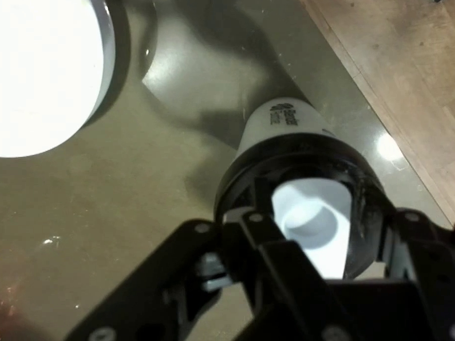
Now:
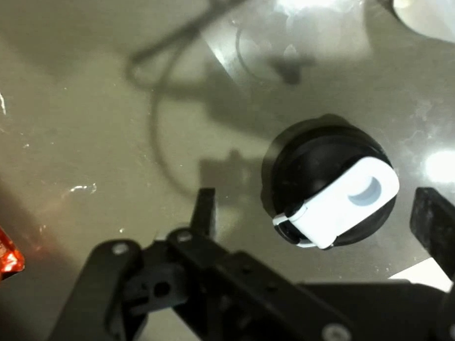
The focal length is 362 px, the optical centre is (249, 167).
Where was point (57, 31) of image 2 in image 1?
[2, 174]
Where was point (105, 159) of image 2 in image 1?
[56, 258]
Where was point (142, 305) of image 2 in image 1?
on the gripper
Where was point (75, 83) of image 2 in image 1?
[22, 208]
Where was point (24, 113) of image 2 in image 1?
out of view
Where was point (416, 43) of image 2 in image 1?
hidden
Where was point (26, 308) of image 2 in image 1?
out of view
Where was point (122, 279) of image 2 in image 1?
on the gripper
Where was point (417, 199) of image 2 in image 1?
on the gripper
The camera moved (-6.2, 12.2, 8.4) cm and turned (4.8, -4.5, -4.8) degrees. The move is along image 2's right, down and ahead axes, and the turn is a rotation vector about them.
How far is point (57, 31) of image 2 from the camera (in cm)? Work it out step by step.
In image 1: (2, 174)
Lens distortion: small
Without the rotation = (2, 174) rotated by (-4.8, 4.5, 4.8) degrees = (40, 185)
Disparity in y = 185 - 31 = 154 px
Pixels from centre = 185 - 167 = 18 px
Depth = (focal length × move down - pixels from centre × move ahead) / disparity = (362 × 12.2 - 18 × 8.4) / 154 = (4416.4 - 151.2) / 154 = 4265.2 / 154 = 27.7 cm
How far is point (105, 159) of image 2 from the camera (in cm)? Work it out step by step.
In image 1: (56, 258)
Lens distortion: small
Without the rotation = (56, 258) rotated by (-4.8, 4.5, 4.8) degrees = (79, 272)
Disparity in y = 272 - 159 = 113 px
Pixels from centre = 272 - 167 = 105 px
Depth = (focal length × move down - pixels from centre × move ahead) / disparity = (362 × 12.2 - 105 × 8.4) / 113 = (4416.4 - 882) / 113 = 3534.4 / 113 = 31.3 cm
